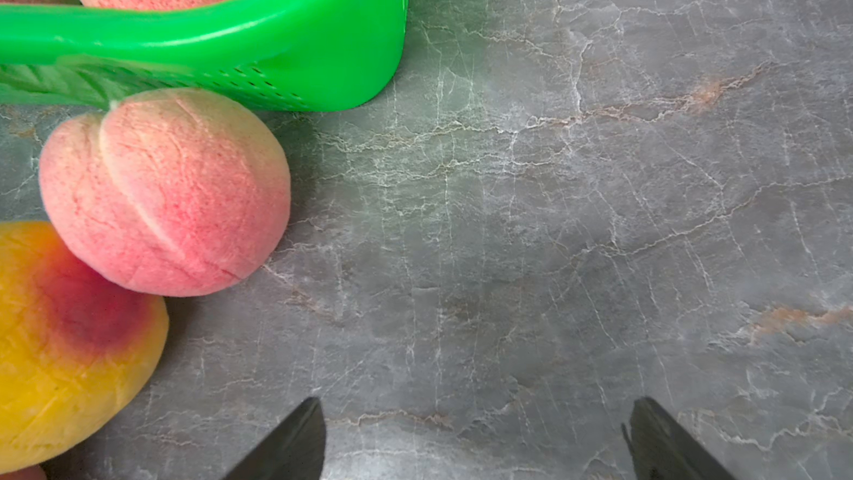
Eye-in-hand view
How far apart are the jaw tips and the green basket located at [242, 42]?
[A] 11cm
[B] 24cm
A

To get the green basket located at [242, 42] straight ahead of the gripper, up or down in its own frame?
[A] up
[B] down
A

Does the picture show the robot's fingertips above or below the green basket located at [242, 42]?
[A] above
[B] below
B

